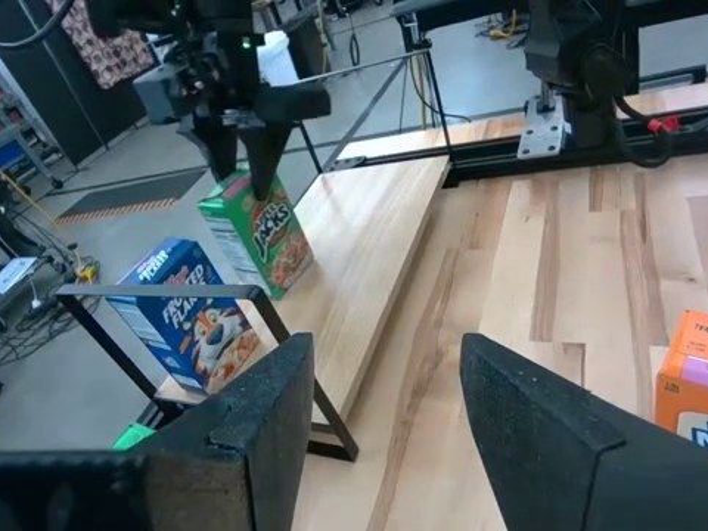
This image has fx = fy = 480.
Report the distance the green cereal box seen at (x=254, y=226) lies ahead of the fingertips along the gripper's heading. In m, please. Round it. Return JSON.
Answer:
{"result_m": 0.35}
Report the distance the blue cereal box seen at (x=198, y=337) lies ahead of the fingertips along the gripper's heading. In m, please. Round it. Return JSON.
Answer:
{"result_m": 0.25}
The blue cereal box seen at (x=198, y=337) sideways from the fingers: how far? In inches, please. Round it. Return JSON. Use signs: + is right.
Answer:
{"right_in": -5}
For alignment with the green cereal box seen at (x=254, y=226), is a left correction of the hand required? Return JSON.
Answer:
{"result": true}
